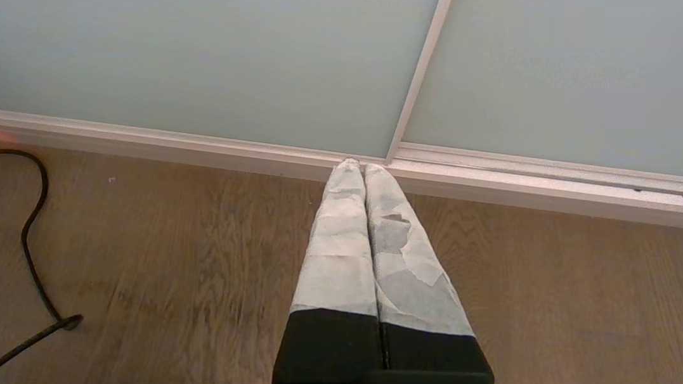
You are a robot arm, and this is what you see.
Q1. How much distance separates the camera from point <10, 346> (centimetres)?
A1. Around 60.8 cm.

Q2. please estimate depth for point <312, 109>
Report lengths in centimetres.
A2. Around 62.7 cm.

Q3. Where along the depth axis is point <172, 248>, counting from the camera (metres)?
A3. Around 0.703 m.

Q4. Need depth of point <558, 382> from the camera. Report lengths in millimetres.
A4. Around 669 mm.

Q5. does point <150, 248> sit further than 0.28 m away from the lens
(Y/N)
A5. Y.

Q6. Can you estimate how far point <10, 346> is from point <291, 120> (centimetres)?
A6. Around 56.9 cm.

